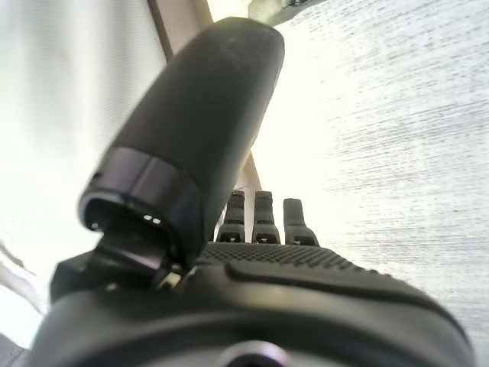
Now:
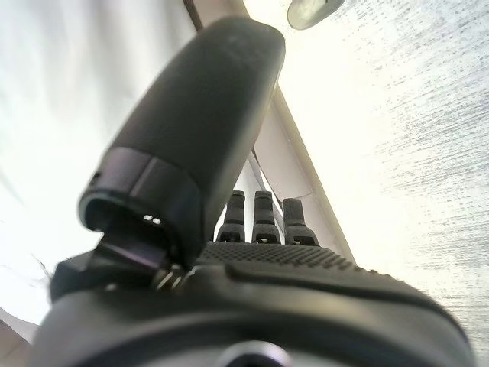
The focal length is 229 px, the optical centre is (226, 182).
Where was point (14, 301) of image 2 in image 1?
out of view
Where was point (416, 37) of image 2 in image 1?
[354, 60]
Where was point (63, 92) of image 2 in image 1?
out of view
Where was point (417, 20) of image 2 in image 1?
[357, 45]
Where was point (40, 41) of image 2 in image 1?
out of view
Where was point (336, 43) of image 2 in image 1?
[289, 51]
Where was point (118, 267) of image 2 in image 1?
on the gripper
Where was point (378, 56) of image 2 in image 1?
[322, 72]
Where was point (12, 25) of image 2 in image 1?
out of view
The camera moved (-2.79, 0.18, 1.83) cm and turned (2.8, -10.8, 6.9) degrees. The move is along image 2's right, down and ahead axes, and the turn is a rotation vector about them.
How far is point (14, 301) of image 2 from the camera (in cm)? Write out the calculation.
Same point in image 1: out of view, so can't triangulate
Estimated depth ≈ 84.7 cm
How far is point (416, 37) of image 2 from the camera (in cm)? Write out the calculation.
Same point in image 1: (354, 60)
Lens distortion: small
With the camera's turn undone = (354, 60) rotated by (-2.8, 10.8, -6.9) degrees = (395, 41)
Disparity in x = 395 − 416 = -21 px
Pixels from centre = 395 − 226 = 169 px
Depth = (focal length × move right − pixels from centre × move ahead) ÷ disparity = (229 × (-2.79) − 169 × 1.83) ÷ (-21) = (-638.91 − 309.27) ÷ (-21) = -948.18 ÷ (-21) = 45.2 cm
